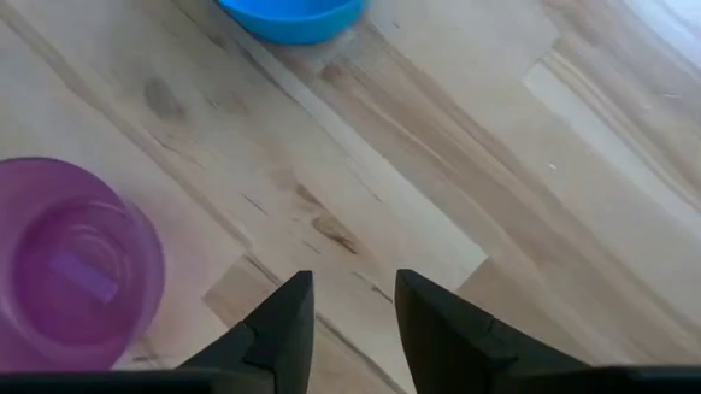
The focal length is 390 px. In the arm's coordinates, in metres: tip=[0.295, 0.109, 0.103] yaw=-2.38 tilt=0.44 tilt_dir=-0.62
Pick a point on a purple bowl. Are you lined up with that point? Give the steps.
Purple bowl: at (46, 252)
Spot straight below the gripper: (359, 265)
Error right in the picture ~ -0.184 m
Error up in the picture ~ 0.007 m
Picture right, in the arm's axes = (cos(yaw), sin(yaw)) = (cos(-2.38), sin(-2.38)) = (-0.724, -0.690)
Picture up, in the arm's axes = (-sin(yaw), cos(yaw)) = (0.690, -0.724)
Move = error right * picture right + error up * picture up = -0.184 * (-0.724, -0.690) + 0.007 * (0.690, -0.724) = (0.138, 0.122) m
Goal = tip + move = (0.295, 0.109) + (0.138, 0.122) = (0.433, 0.231) m
Distance to move = sqrt(0.138**2 + 0.122**2) = 0.184 m
Lined up (within 0.02 m)? 0.184 >= 0.02, so no
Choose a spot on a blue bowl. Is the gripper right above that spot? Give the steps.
Blue bowl: at (287, 22)
Spot straight below the gripper: (359, 265)
Error right in the picture ~ -0.035 m
Error up in the picture ~ 0.120 m
Picture right, in the arm's axes = (cos(yaw), sin(yaw)) = (cos(-2.38), sin(-2.38)) = (-0.724, -0.690)
Picture up, in the arm's axes = (-sin(yaw), cos(yaw)) = (0.690, -0.724)
Move = error right * picture right + error up * picture up = -0.035 * (-0.724, -0.690) + 0.120 * (0.690, -0.724) = (0.108, -0.063) m
Goal = tip + move = (0.295, 0.109) + (0.108, -0.063) = (0.403, 0.046) m
Distance to move = sqrt(0.108**2 + (-0.063)**2) = 0.125 m
Lined up (within 0.02 m)? 0.125 >= 0.02, so no
